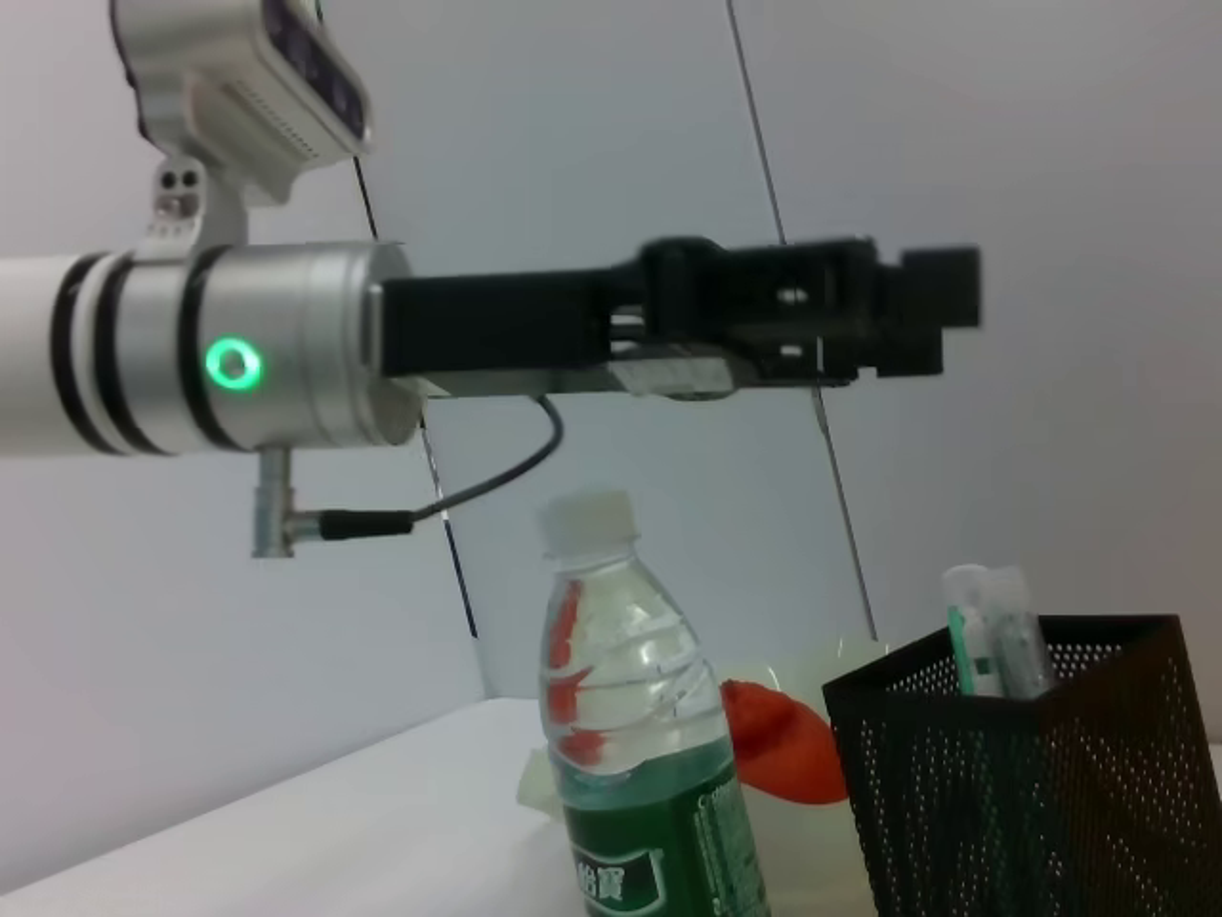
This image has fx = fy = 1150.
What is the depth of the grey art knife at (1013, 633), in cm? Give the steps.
Real span ≈ 1.5 cm
Edge pixels: (990, 640), (1039, 626)
Apparent span = √((1039 - 990)² + (640 - 626)²) = 51 px
Depth = focal length · real span / apparent span = 1150 · 1.5 / 51 = 33.8 cm
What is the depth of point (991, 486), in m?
0.569
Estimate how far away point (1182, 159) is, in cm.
47.5
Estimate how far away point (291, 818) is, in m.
0.728
